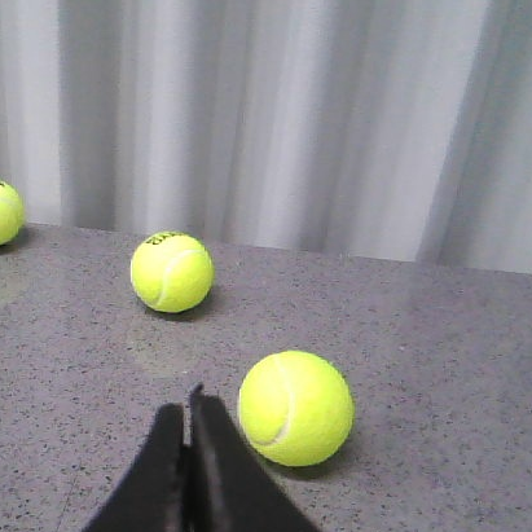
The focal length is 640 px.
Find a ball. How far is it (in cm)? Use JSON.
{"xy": [294, 398], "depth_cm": 35.4}
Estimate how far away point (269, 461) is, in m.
0.385
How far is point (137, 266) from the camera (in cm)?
51.0
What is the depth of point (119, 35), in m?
0.629
